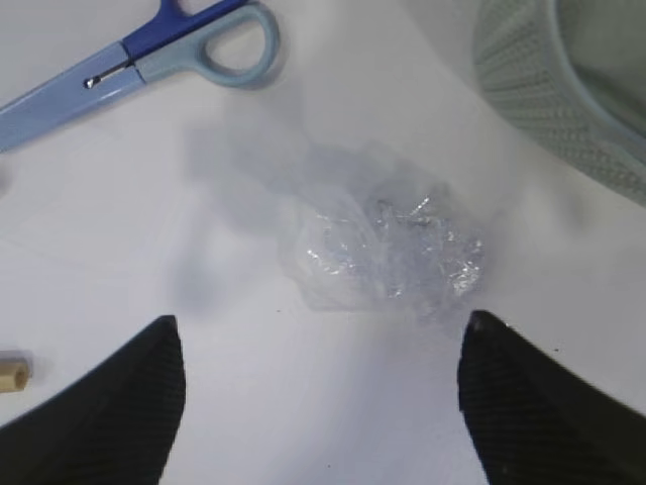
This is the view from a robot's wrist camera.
> Between the spot at pixel (194,127) and the spot at pixel (536,68), which is further from where the shot was taken?
A. the spot at pixel (194,127)
B. the spot at pixel (536,68)
A.
> The basket at pixel (565,91) — depth?
A. 118 mm
B. 58 mm
A.
> How far apart, point to point, are the basket at pixel (565,91) and the spot at pixel (556,345)?
A. 83 mm
B. 240 mm
C. 141 mm
C.
> Please tell me the depth of the spot at pixel (597,426) as seen from the camera.
A. 72 mm
B. 49 mm
A.
> Estimate, in the real 3D scene, the distance from the spot at pixel (502,282) to the spot at pixel (597,426).
A. 148 mm
B. 280 mm
C. 530 mm
D. 78 mm
A.
